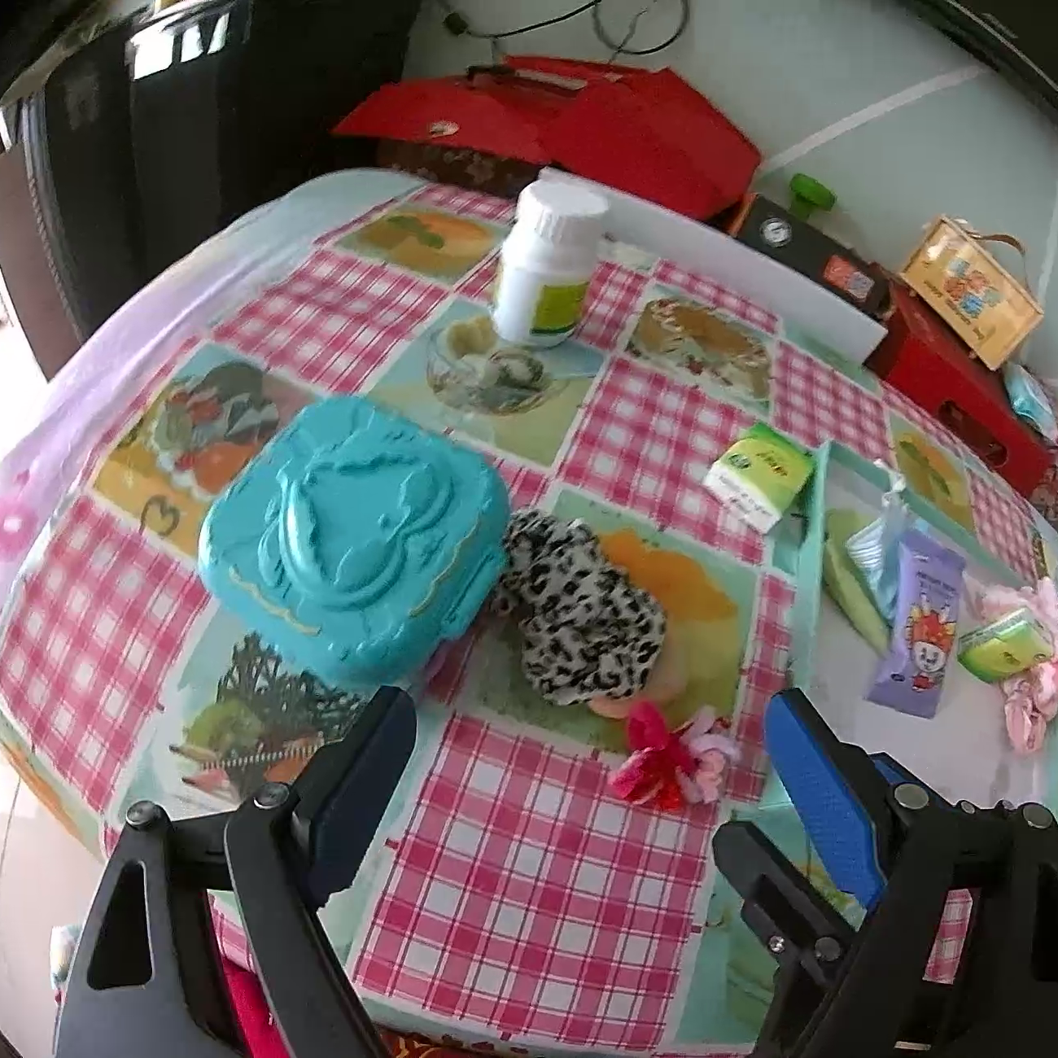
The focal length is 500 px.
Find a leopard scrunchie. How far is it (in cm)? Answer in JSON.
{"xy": [581, 619], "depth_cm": 17.4}
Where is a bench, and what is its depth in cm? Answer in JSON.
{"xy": [524, 880], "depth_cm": 16.1}
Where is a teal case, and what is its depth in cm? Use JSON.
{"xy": [353, 538], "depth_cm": 11.9}
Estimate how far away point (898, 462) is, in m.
0.36
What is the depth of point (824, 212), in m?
0.56
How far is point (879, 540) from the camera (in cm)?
24.2
